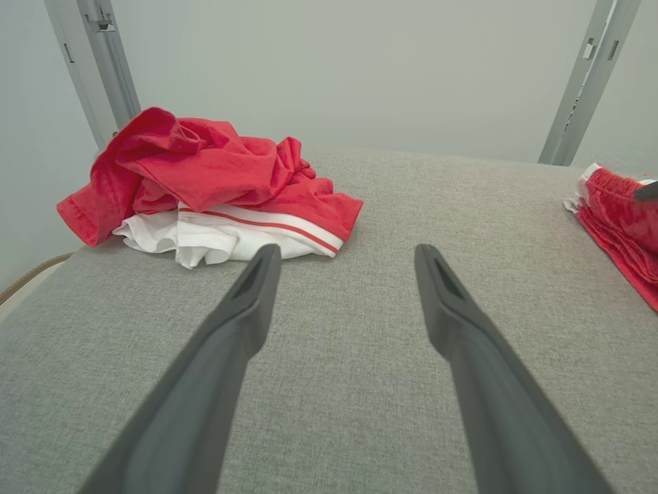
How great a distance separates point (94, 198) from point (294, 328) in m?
0.197

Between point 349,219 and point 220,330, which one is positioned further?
point 349,219

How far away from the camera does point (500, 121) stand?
2.357ft

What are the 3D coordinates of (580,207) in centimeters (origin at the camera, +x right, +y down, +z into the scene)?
(25.4, -4.0, 32.6)

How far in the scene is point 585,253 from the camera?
281 mm

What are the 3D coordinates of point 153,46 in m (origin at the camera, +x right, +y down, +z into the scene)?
(-0.394, -0.452, 0.733)

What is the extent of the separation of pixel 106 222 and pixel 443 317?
0.302 metres

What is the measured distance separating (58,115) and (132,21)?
0.265 m

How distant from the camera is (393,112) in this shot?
2.447 feet

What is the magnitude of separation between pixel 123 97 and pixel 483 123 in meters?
0.859

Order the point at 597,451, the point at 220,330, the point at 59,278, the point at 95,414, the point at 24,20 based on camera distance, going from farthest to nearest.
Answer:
1. the point at 24,20
2. the point at 59,278
3. the point at 95,414
4. the point at 597,451
5. the point at 220,330

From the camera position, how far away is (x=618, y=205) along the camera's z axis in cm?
27.6

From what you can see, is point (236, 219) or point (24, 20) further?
point (24, 20)

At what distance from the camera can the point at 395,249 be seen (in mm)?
288

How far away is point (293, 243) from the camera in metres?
0.271

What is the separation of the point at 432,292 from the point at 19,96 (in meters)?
0.773

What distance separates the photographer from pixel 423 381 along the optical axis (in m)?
0.204

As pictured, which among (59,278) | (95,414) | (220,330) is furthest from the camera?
(59,278)

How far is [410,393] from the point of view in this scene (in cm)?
19.9

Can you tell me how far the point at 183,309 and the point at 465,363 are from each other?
22.3 cm

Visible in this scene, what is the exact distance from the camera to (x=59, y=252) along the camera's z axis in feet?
2.198

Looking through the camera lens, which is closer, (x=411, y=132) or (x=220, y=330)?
(x=220, y=330)

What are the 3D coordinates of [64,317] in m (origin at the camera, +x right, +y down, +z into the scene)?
(-0.198, 0.053, 0.251)
